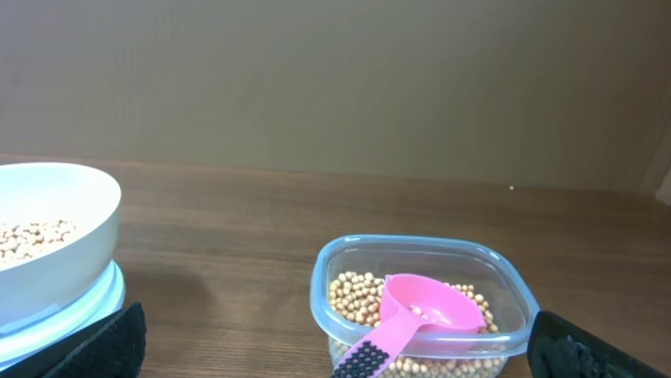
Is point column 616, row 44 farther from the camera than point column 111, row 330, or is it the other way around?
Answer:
Point column 616, row 44
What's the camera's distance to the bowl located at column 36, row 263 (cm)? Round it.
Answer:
Around 24 centimeters
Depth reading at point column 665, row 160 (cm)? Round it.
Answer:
Around 63 centimeters
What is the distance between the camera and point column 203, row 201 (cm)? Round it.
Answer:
Around 53 centimeters
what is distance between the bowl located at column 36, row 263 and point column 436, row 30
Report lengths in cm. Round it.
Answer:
Around 51 centimeters
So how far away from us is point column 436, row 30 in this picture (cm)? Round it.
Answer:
Around 54 centimeters
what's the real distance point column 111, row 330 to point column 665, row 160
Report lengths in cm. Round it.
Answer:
Around 80 centimeters
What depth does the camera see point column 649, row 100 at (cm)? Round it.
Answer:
Around 59 centimeters
